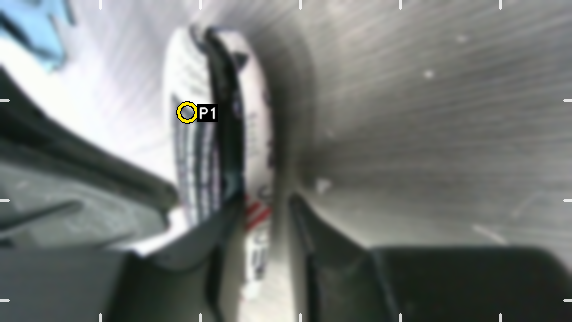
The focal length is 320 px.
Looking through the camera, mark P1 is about one hundred five millimetres away.
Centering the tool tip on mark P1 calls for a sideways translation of twenty-four millimetres left.
